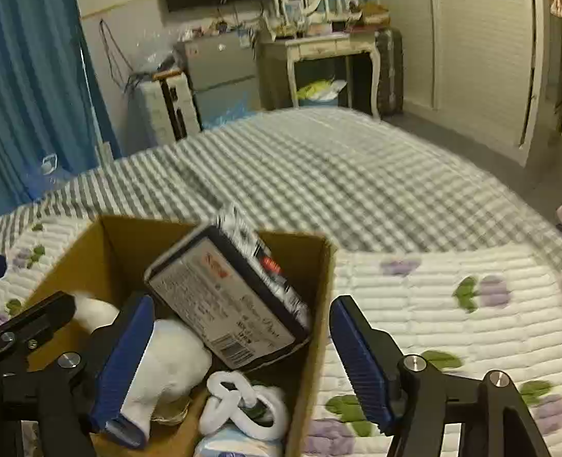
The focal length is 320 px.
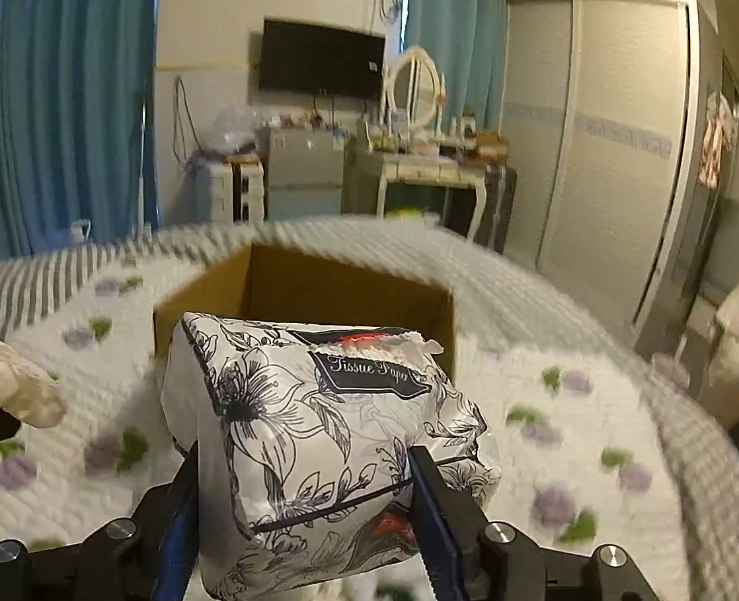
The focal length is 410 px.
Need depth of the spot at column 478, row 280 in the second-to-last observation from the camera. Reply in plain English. The picture puts the spot at column 478, row 280 in the second-to-last observation at a depth of 1.0 ft.
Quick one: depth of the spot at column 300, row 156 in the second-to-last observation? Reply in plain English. The spot at column 300, row 156 in the second-to-last observation sits 1.7 ft from the camera.
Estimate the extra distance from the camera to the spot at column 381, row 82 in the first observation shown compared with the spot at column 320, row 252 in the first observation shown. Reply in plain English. Taking the spot at column 320, row 252 in the first observation shown as the reference, the spot at column 381, row 82 in the first observation shown is farther away by 6.2 ft.
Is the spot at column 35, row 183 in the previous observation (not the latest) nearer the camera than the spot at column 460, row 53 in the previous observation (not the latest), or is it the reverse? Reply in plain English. Between the spot at column 460, row 53 in the previous observation (not the latest) and the spot at column 35, row 183 in the previous observation (not the latest), the nearer to the camera turns out to be the spot at column 35, row 183 in the previous observation (not the latest).
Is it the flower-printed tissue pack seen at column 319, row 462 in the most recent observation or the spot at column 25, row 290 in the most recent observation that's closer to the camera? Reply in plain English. Between the flower-printed tissue pack seen at column 319, row 462 in the most recent observation and the spot at column 25, row 290 in the most recent observation, the lens is nearest to the flower-printed tissue pack seen at column 319, row 462 in the most recent observation.
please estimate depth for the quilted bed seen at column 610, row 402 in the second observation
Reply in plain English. The quilted bed seen at column 610, row 402 in the second observation is at a depth of 1.4 ft.
